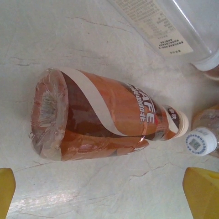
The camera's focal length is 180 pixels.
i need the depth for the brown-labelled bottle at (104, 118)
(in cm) about 9.8 centimetres
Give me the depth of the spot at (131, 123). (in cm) about 11.3 centimetres
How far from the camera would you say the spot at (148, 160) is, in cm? about 21.7 centimetres
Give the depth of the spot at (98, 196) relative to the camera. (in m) about 0.179 metres
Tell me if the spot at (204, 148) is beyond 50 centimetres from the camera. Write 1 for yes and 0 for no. 0
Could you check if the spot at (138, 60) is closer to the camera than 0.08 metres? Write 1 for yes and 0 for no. 0
